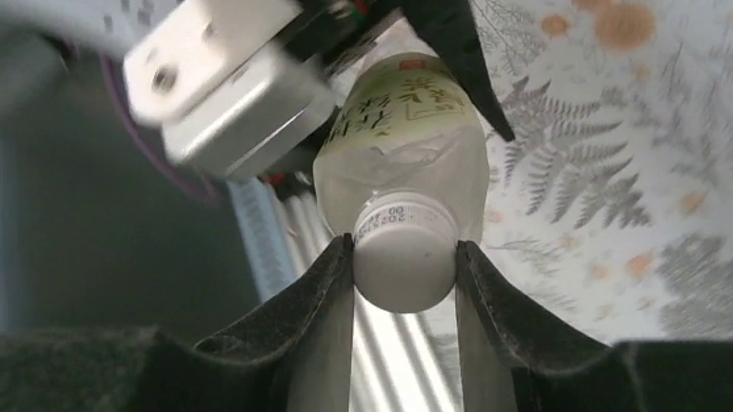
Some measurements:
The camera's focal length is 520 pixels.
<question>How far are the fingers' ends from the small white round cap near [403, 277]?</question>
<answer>0.009 m</answer>
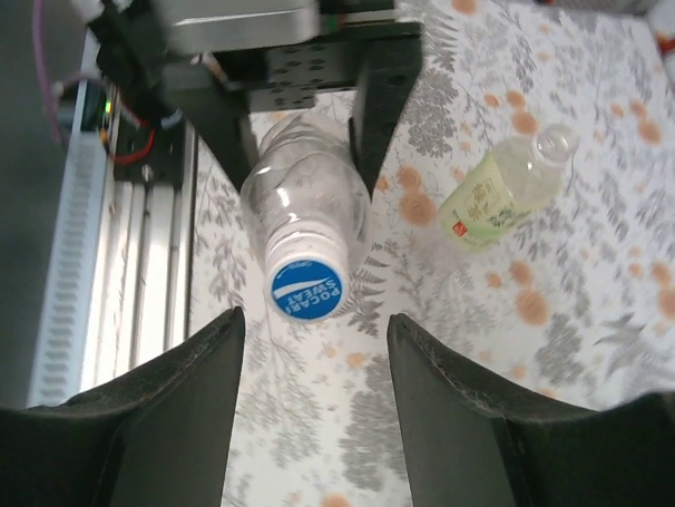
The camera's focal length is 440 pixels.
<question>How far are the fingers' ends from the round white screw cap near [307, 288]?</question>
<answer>0.012 m</answer>
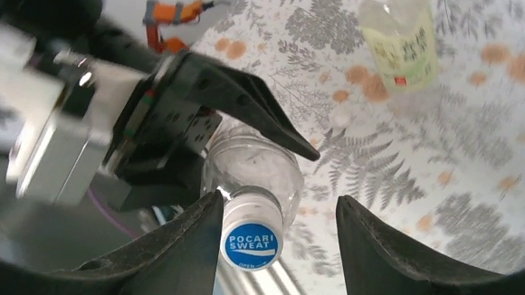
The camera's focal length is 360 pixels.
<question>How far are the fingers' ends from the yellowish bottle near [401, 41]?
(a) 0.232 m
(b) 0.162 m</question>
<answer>(a)</answer>
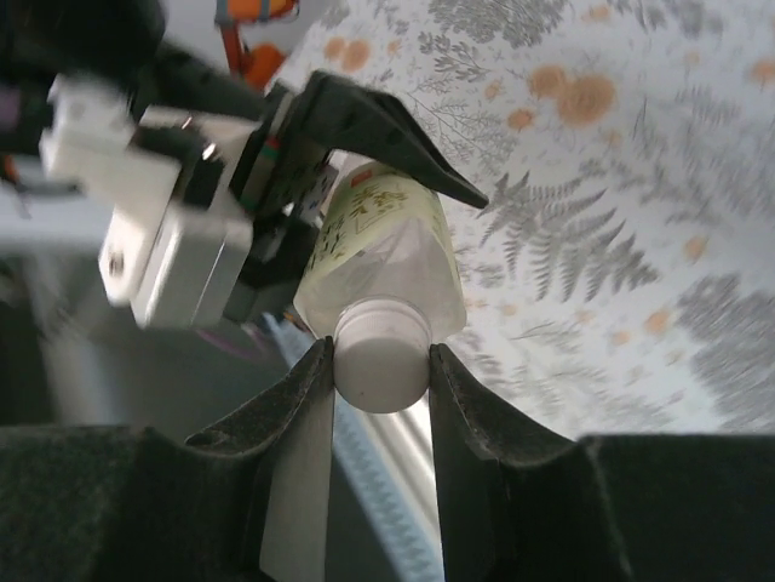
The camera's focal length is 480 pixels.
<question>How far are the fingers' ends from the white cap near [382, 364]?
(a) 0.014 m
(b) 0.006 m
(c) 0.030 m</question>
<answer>(c)</answer>
